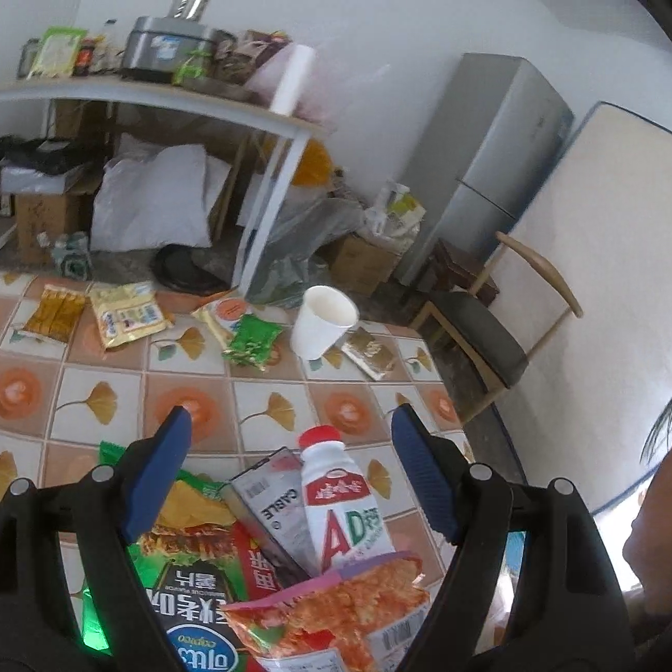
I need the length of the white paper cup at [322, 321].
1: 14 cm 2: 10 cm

2

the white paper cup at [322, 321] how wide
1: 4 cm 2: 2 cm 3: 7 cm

3

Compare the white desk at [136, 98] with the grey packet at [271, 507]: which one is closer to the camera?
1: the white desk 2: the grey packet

2

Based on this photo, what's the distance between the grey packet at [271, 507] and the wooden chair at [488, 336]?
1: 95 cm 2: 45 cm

1

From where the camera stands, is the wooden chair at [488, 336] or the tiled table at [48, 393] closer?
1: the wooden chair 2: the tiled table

2

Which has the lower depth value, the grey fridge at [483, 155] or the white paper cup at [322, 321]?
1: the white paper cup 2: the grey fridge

1

